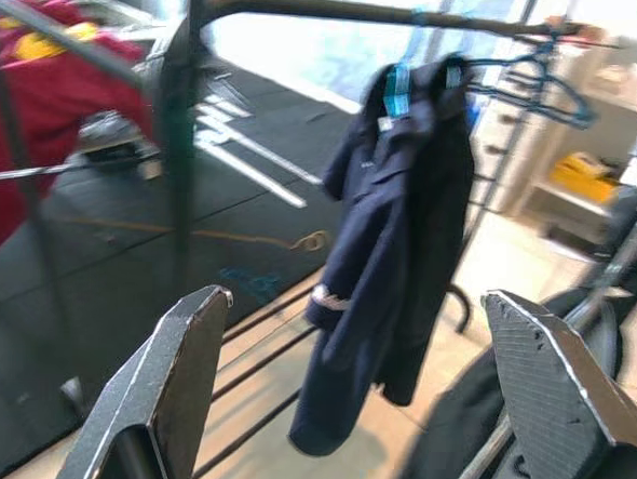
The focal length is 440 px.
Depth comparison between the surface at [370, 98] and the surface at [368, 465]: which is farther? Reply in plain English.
The surface at [368, 465] is the farther one.
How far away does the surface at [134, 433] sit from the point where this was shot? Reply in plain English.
The camera is 0.065 meters from the surface at [134, 433].
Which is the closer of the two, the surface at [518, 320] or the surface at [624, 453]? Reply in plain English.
Should be the surface at [624, 453].
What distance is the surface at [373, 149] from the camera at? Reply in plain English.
Estimated at 0.661 meters.
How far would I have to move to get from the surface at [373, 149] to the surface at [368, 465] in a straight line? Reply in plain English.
Just about 0.700 meters.
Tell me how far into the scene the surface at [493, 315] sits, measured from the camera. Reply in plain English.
It's roughly 0.104 meters from the lens.
